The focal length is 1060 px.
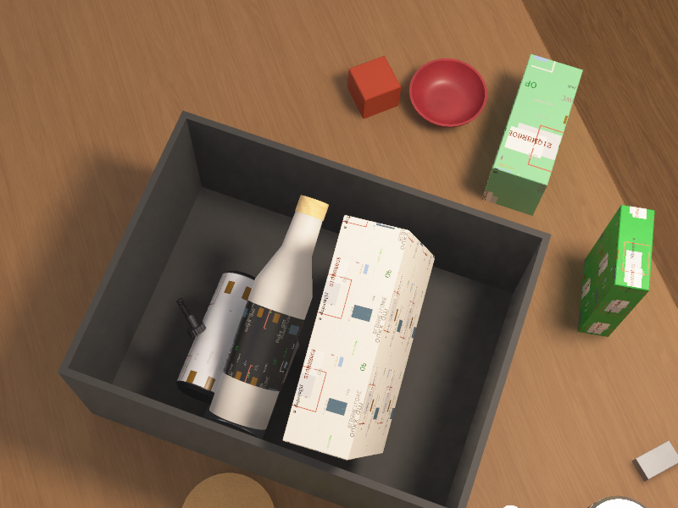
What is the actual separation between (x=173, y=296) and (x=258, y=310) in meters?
0.206

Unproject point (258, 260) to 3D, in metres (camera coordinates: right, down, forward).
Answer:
(-0.092, 0.007, 1.221)

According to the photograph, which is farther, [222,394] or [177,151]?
[177,151]

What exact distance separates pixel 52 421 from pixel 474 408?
46.0cm

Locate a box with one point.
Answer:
(532, 135)

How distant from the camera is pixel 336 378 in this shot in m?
0.942

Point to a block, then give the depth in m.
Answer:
(656, 461), 1.134 m

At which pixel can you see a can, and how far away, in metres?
(215, 337), 1.077 metres

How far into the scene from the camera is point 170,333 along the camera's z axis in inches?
46.71

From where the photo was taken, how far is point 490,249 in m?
1.126

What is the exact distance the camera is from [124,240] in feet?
3.435

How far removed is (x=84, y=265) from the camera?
3.993 ft

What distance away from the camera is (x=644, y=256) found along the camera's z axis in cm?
106.6

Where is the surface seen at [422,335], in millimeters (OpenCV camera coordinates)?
(94, 92, 1193)

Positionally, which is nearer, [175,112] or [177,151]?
[177,151]

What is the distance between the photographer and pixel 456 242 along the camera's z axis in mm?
1141

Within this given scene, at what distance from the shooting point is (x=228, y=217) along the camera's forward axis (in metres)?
1.240

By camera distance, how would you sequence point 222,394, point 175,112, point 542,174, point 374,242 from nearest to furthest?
point 374,242 < point 222,394 < point 542,174 < point 175,112

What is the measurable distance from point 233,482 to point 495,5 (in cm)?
68.6

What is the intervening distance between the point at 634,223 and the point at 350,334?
13.26 inches
